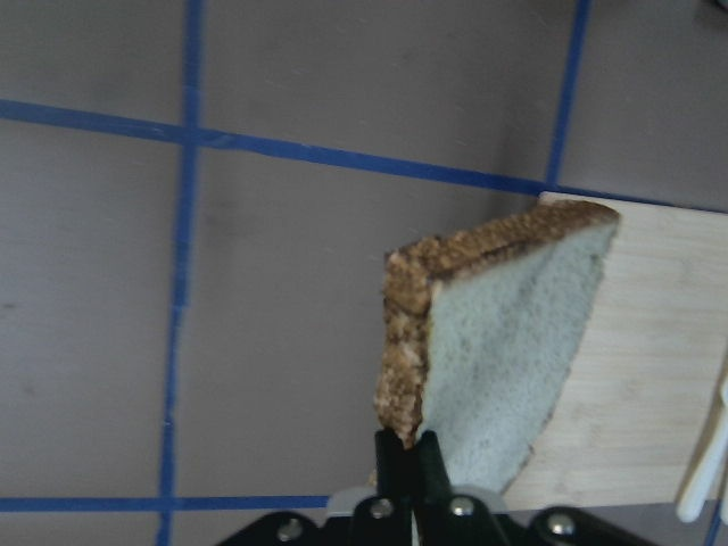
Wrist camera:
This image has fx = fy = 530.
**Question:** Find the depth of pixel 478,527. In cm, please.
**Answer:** 10.6 centimeters

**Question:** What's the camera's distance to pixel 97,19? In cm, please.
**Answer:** 28.1 centimeters

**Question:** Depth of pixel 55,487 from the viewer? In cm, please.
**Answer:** 33.1 centimeters

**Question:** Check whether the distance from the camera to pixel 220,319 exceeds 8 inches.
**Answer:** Yes

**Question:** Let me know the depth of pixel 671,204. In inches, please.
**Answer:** 15.5 inches

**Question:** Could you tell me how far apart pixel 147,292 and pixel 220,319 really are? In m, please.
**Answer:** 0.046 meters

